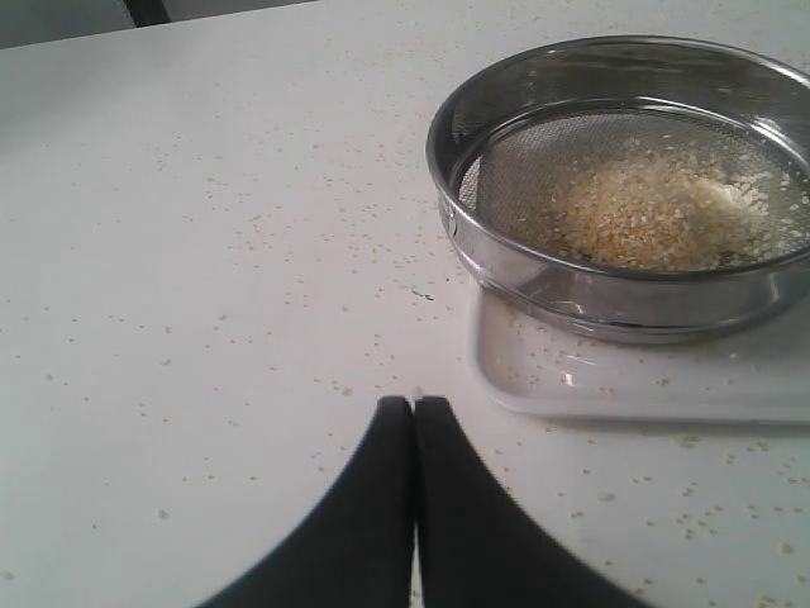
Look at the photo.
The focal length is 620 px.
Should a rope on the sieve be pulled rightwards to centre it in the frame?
No.
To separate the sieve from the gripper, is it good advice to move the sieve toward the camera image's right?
Yes.
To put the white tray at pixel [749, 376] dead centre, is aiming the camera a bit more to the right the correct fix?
Yes.
